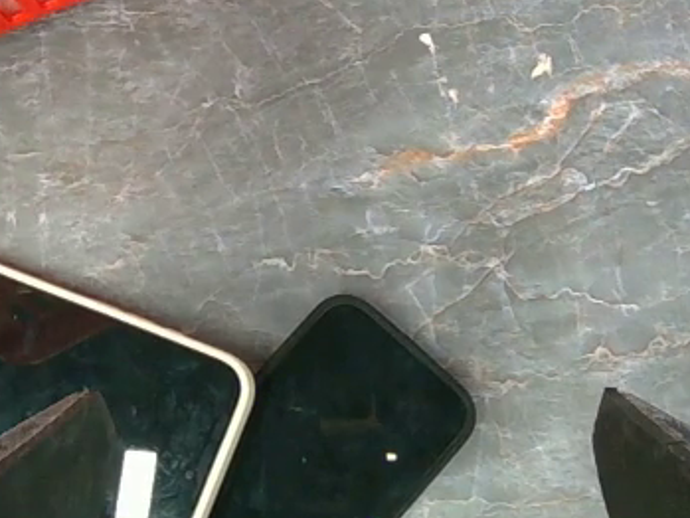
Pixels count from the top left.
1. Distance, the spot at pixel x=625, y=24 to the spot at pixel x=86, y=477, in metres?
0.298 m
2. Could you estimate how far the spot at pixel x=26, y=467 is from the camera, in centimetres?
11.2 cm
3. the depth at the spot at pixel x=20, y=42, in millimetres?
348 mm
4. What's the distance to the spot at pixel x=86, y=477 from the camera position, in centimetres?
13.6 cm
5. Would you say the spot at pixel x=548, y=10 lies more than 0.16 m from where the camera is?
yes
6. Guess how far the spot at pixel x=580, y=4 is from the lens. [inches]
13.9 in
